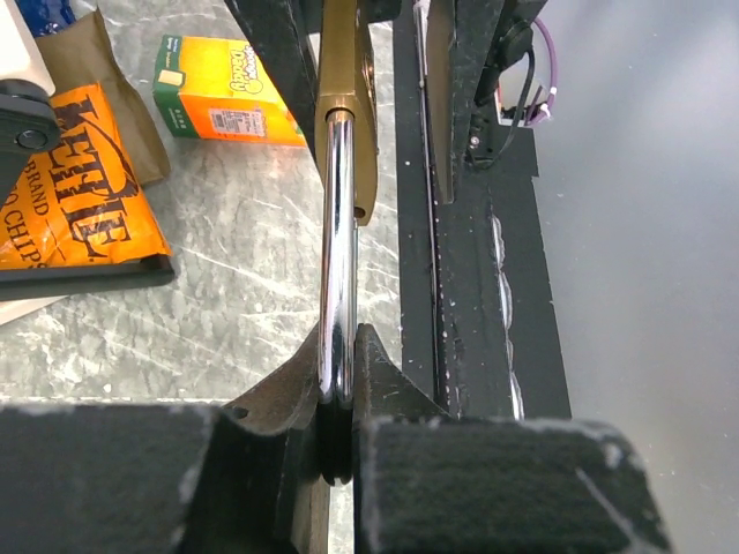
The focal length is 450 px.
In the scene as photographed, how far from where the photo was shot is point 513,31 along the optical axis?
16.02 inches

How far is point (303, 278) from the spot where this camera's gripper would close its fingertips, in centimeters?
29.1

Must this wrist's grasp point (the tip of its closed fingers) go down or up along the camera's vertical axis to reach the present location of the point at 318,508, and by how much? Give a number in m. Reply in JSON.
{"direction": "down", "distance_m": 0.019}

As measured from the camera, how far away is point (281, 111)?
1.409 feet

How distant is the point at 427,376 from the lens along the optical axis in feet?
1.384

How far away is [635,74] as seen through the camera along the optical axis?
58.0 cm

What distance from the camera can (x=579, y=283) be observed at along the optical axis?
0.465 meters

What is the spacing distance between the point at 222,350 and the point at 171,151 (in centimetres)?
21.7

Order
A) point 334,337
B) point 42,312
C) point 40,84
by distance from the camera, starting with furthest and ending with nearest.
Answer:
point 42,312 → point 40,84 → point 334,337

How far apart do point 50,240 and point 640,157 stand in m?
0.612

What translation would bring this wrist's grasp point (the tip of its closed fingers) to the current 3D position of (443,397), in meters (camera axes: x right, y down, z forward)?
(0.075, 0.090, 0.264)

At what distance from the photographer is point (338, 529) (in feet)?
0.237

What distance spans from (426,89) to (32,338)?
47.7 cm

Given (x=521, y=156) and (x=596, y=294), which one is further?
(x=521, y=156)

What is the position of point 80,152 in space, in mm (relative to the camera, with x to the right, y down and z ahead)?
(-236, -104, 367)

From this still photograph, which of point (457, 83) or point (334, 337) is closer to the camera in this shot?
point (334, 337)

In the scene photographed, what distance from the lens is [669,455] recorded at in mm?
416

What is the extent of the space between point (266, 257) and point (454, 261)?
187mm

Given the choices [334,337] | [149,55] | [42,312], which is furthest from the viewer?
[149,55]

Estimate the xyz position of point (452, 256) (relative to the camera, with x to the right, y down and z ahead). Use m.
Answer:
(0.085, -0.023, 0.460)

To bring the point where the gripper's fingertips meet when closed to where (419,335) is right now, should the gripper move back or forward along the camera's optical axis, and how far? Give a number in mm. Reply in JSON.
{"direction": "forward", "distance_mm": 285}

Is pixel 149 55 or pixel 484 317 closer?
pixel 484 317

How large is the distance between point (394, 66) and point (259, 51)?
1.492 ft

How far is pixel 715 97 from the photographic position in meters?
0.585

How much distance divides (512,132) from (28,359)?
0.493m

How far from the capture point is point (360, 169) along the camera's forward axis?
0.421 ft

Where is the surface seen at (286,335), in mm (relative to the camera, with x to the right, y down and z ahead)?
(-74, 51, 414)
